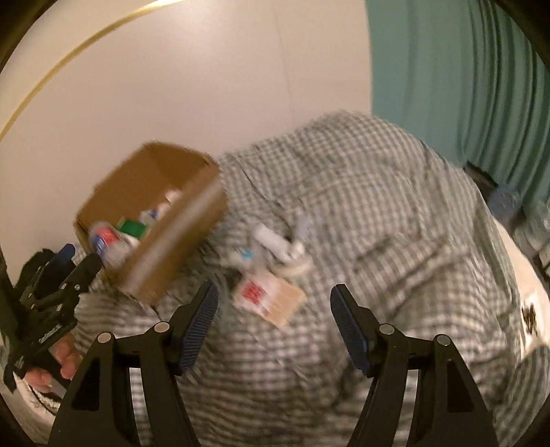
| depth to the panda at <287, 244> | panda not visible |
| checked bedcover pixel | <395, 206> |
